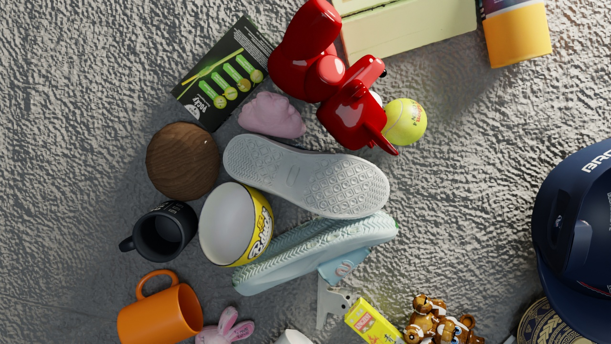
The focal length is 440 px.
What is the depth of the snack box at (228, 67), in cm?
61.8
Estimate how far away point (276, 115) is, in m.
0.570
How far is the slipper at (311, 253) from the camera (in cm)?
62.2
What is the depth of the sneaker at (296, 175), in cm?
60.9
